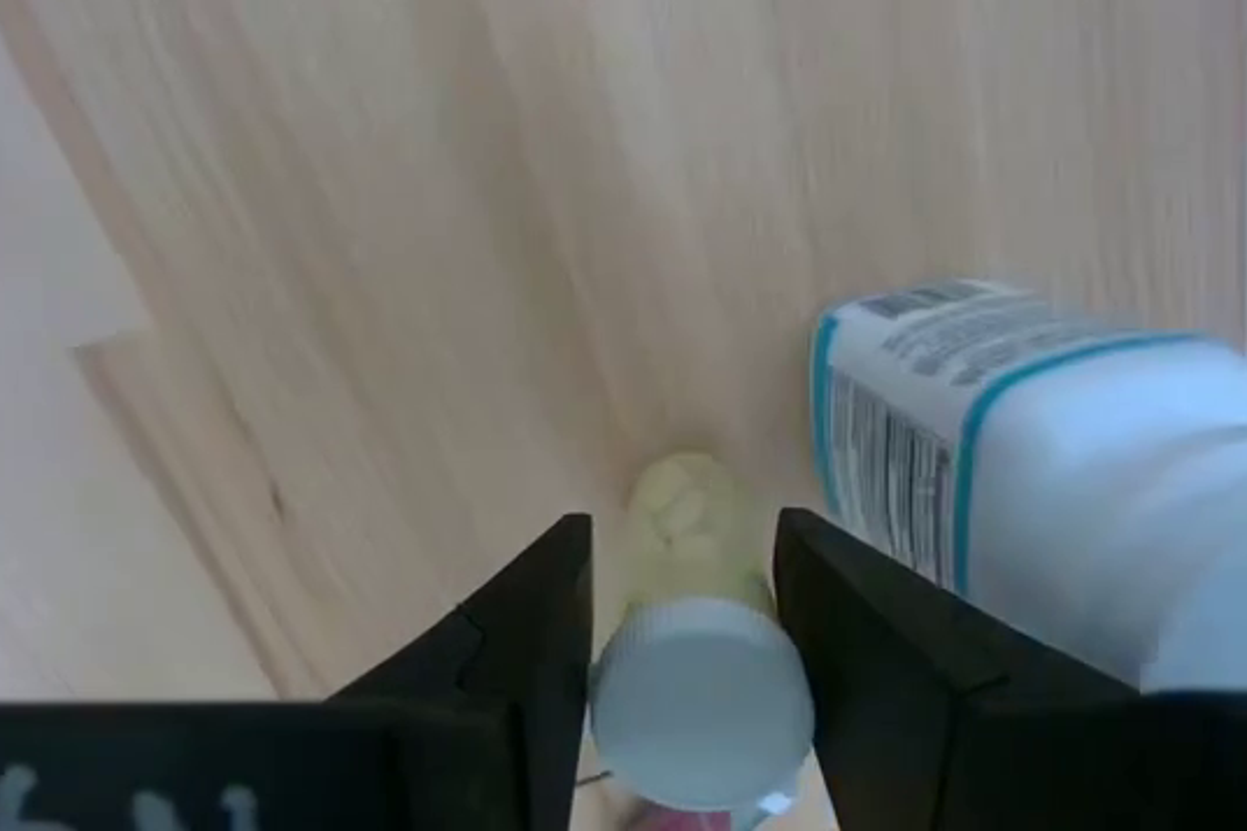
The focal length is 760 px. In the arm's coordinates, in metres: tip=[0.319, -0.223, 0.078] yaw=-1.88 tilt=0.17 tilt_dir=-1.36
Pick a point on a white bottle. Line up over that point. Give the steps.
White bottle: at (1057, 462)
Spot straight below the gripper: (682, 544)
Error right in the image ≈ 0.039 m
Error up in the image ≈ 0.019 m
Image right, in the arm's axes = (cos(yaw), sin(yaw)) = (cos(-1.88), sin(-1.88)) = (-0.304, -0.953)
Image up, in the arm's axes = (-sin(yaw), cos(yaw)) = (0.953, -0.304)
Move = error right * image right + error up * image up = 0.039 * (-0.304, -0.953) + 0.019 * (0.953, -0.304) = (0.006, -0.043) m
Goal = tip + move = (0.319, -0.223) + (0.006, -0.043) = (0.325, -0.266) m
Length of the move = sqrt(0.006^2 + (-0.043)^2) = 0.043 m
Already lined up (within 0.02 m)? 0.043 >= 0.02, so no
